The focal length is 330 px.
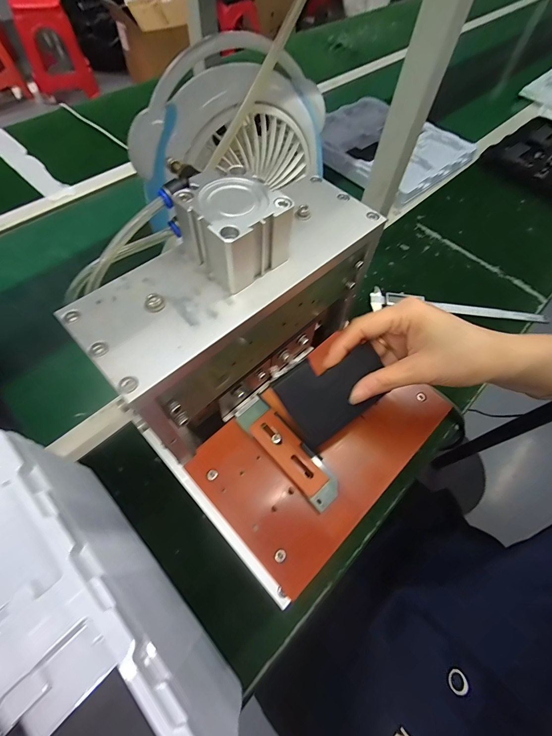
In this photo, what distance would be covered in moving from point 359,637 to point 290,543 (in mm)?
89

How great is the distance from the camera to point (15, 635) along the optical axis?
7.76 inches

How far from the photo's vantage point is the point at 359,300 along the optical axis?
0.530 m

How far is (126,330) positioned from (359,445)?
0.726 ft

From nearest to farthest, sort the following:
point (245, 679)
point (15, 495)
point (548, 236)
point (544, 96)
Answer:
point (15, 495)
point (245, 679)
point (548, 236)
point (544, 96)

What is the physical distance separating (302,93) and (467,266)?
1.286ft

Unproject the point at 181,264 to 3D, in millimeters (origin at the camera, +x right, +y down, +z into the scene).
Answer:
(-63, -69, 216)

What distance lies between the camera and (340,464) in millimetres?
297

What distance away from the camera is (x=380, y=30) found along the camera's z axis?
1054 mm

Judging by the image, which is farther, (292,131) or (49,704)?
(292,131)

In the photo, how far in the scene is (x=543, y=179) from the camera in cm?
70.2

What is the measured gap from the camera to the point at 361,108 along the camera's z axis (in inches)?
31.30

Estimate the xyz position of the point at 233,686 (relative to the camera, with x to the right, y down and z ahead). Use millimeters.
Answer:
(-37, 278, 284)

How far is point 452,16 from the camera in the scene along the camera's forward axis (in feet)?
1.164

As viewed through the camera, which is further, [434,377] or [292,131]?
[292,131]

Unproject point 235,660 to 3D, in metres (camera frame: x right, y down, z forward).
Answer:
(-0.039, 0.279, 0.309)

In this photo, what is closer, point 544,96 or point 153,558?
point 153,558

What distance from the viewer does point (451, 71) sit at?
1749 mm

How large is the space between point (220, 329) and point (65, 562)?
18.5 centimetres

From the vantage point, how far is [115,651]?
0.637 feet

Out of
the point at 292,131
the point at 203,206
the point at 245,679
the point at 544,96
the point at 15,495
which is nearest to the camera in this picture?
the point at 203,206

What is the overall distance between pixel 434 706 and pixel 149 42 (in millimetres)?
3002

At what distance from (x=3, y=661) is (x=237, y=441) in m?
0.195
